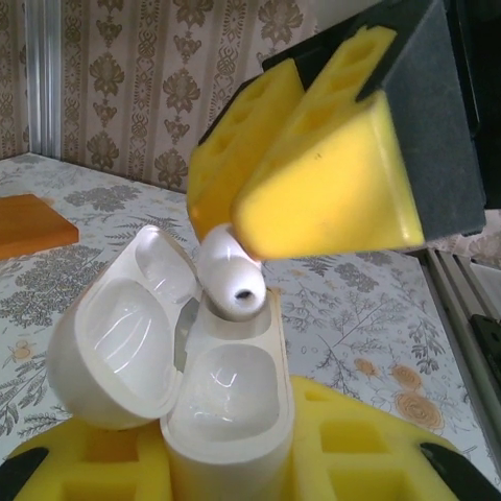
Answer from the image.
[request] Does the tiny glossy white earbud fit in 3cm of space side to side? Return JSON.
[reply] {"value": true}
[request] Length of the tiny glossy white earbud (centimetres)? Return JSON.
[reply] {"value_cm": 2.0}
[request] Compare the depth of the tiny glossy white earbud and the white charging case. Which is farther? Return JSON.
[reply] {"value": "tiny glossy white earbud"}
